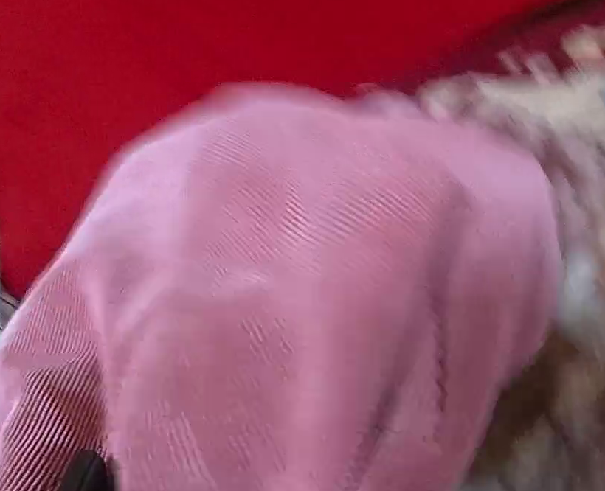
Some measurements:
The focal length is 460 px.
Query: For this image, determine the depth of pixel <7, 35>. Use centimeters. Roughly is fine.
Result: roughly 56 cm
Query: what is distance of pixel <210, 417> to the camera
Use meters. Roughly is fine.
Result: roughly 0.08 m
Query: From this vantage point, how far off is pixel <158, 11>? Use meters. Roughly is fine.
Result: roughly 0.45 m
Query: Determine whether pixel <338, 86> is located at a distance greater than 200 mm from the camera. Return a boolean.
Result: true
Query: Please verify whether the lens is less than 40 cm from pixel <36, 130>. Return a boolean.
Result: false
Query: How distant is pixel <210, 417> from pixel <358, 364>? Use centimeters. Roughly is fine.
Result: roughly 3 cm
